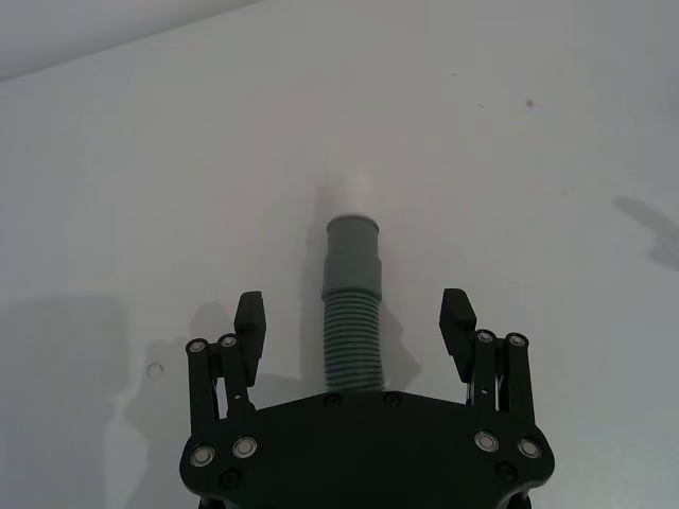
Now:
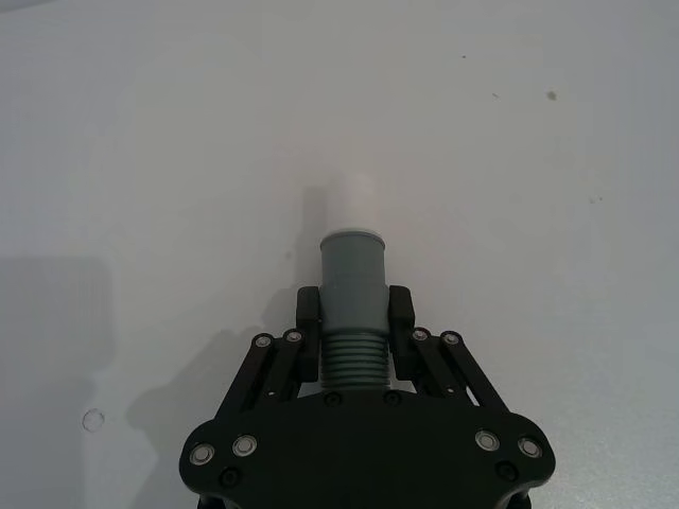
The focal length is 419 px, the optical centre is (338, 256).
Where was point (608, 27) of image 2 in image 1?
[571, 48]
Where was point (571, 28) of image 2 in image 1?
[538, 51]
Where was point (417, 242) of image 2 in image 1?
[408, 231]
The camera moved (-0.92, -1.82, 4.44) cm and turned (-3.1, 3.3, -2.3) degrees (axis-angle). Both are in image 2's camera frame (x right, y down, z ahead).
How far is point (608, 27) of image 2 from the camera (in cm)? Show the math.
In image 1: (571, 48)
Lens distortion: small
Without the rotation = (571, 48) rotated by (3.1, -3.3, 2.3) degrees = (555, 35)
Disparity in x = 555 - 608 = -53 px
Pixels from centre = 555 - 338 = 217 px
Depth = (focal length × move right - pixels from centre × move ahead) / disparity = (419 × (-0.92) - 217 × 4.44) / (-53) = (-385.48 - 963.48) / (-53) = -1348.96 / (-53) = 25.5 cm
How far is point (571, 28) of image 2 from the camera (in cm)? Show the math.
In image 1: (538, 51)
Lens distortion: small
Without the rotation = (538, 51) rotated by (3.1, -3.3, 2.3) degrees = (523, 36)
Disparity in x = 523 - 571 = -48 px
Pixels from centre = 523 - 338 = 185 px
Depth = (focal length × move right - pixels from centre × move ahead) / disparity = (419 × (-0.92) - 185 × 4.44) / (-48) = (-385.48 - 821.4) / (-48) = -1206.88 / (-48) = 25.1 cm
